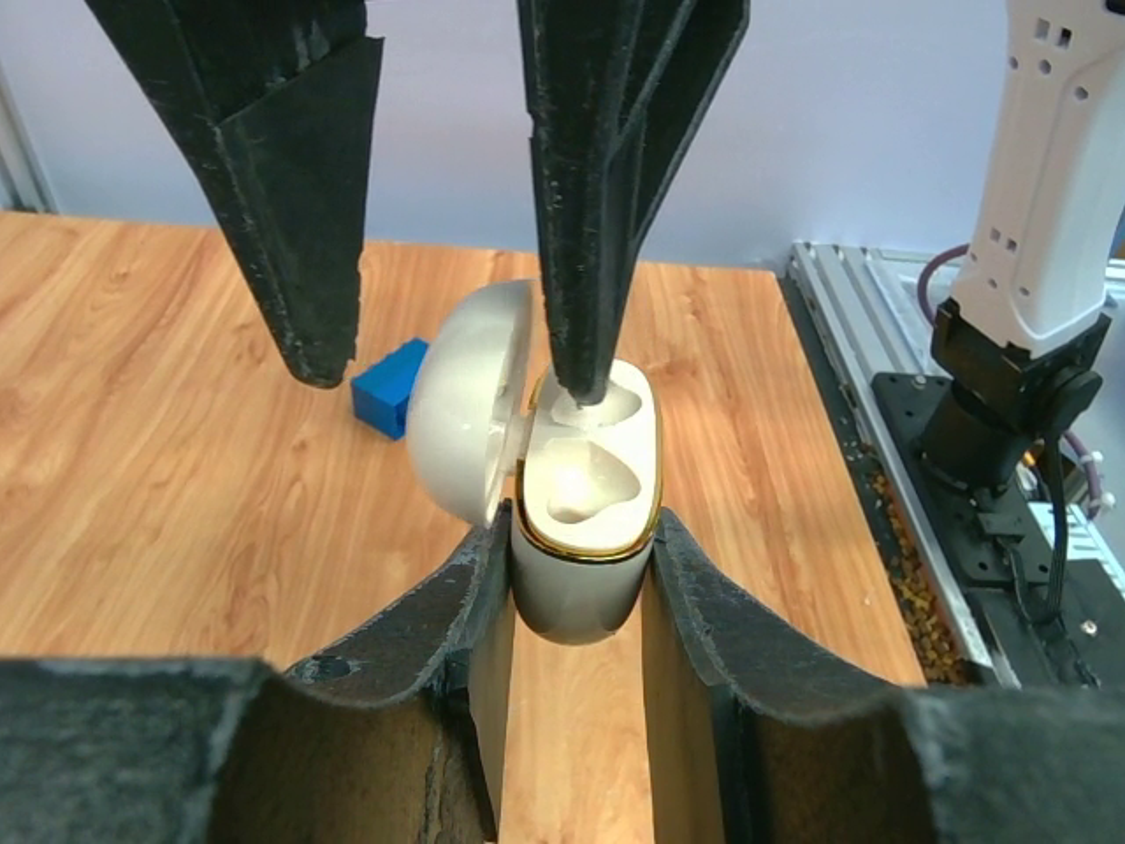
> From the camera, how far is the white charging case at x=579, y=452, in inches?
Estimated at 4.7 in.
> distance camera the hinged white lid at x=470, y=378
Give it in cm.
Its depth is about 11.2 cm.
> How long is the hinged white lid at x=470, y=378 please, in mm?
Maybe 36 mm.
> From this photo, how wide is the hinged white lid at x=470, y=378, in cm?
It's about 1.7 cm across.
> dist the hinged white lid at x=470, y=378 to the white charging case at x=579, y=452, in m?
approx 0.021 m
